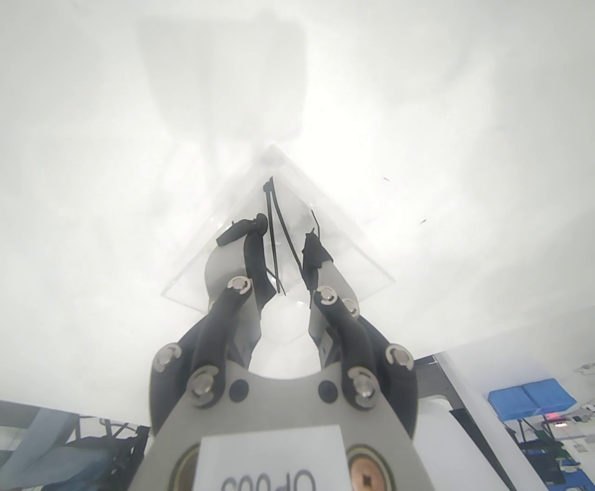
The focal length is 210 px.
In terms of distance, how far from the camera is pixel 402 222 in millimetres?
146

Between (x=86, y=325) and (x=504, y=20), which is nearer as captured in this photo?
(x=504, y=20)

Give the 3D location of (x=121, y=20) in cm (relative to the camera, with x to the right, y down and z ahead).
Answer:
(-6.4, -8.7, 8.1)

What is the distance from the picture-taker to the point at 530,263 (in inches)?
7.02

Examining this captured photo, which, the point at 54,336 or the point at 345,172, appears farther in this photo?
the point at 54,336

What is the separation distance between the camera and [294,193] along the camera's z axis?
128 mm

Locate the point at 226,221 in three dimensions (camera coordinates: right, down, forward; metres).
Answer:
(-0.040, -0.015, 0.137)

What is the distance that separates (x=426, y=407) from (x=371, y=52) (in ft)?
1.456

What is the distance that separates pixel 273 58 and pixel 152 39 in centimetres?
4.9

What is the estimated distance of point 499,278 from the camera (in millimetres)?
188

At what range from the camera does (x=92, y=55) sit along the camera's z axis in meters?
0.087

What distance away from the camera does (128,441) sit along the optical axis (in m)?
1.781

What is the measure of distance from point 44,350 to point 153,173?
25.9 centimetres

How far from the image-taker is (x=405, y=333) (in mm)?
237

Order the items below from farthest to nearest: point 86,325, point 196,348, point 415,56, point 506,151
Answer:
point 86,325 → point 506,151 → point 415,56 → point 196,348

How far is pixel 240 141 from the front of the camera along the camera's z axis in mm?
109

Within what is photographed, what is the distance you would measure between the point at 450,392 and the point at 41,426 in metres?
2.724

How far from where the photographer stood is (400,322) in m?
0.224

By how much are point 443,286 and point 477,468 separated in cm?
25.9

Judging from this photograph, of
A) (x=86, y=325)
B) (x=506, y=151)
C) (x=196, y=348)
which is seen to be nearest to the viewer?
(x=196, y=348)

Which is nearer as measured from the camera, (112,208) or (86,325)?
(112,208)

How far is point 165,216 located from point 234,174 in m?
0.055

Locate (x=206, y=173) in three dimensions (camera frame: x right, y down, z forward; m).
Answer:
(-0.045, -0.040, 0.118)
